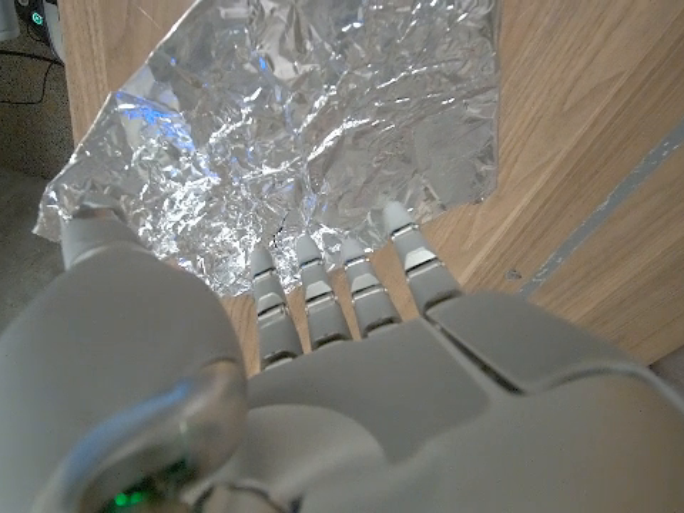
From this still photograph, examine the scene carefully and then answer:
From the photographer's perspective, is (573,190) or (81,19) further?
(573,190)

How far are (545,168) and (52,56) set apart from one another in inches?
50.96

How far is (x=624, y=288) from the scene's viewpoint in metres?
0.414

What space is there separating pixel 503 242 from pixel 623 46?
0.511 ft

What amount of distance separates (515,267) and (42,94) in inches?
54.19

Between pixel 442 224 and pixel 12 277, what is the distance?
1.108 meters

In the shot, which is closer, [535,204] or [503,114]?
[503,114]

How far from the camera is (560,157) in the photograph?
0.304 metres

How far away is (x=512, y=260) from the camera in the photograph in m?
0.366

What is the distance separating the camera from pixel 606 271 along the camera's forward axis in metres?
0.393

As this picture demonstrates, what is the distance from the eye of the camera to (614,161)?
12.35 inches

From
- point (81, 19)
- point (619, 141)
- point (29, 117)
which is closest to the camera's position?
point (81, 19)

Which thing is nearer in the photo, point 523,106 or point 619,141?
point 523,106

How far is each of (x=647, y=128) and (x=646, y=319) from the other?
0.844 feet

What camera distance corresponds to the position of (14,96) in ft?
2.934

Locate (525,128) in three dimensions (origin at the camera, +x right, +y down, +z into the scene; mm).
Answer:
(141, -93, 283)

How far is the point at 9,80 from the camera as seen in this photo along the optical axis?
0.868m

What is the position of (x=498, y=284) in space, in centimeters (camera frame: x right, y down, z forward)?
(16.8, 2.9, 38.6)

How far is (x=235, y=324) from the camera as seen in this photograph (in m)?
0.375

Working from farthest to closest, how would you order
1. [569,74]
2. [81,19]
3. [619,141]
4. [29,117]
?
[29,117] → [619,141] → [569,74] → [81,19]

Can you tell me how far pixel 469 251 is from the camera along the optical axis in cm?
35.3

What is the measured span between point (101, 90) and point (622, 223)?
1.552 feet

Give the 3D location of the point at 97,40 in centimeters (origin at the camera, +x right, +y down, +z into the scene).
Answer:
(-17.1, -13.9, 20.0)
